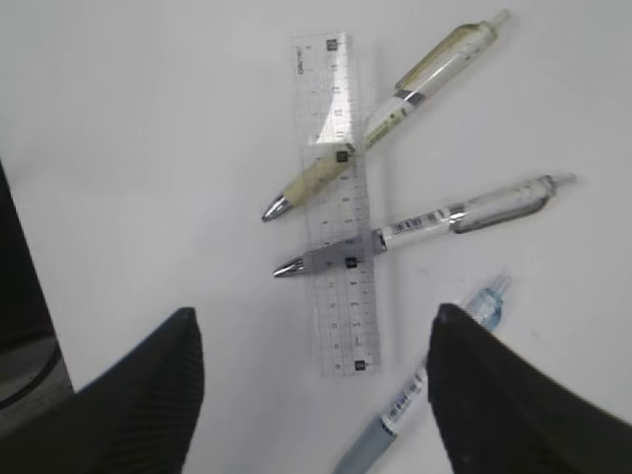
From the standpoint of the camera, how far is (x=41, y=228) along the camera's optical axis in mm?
242

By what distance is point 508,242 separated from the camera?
0.773 ft

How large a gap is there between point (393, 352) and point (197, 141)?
0.142 meters

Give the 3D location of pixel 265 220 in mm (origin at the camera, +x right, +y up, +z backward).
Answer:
(-25, -1, -233)

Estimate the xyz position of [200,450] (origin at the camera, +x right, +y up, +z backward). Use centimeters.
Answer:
(-6.0, -11.9, -25.0)

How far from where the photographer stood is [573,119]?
0.230 meters

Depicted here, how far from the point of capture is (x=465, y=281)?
0.238 m

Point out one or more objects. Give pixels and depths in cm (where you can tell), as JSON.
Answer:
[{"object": "blue pen", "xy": [403, 403], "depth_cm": 23.5}, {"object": "clear grey pen", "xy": [434, 217]}, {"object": "yellowish pen", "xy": [396, 108], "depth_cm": 22.1}, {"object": "clear ruler", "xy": [336, 198]}]

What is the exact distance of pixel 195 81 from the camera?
0.233 meters

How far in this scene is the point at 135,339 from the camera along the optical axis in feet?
0.806

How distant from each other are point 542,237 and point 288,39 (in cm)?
15.4

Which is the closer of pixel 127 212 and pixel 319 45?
pixel 319 45

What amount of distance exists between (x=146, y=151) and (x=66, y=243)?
0.061 meters

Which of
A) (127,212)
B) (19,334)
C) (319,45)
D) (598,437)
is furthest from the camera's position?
(19,334)

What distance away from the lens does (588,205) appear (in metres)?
0.233

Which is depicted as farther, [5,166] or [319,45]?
[5,166]

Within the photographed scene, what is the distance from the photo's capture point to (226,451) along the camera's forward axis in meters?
0.250

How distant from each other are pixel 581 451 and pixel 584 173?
200 millimetres
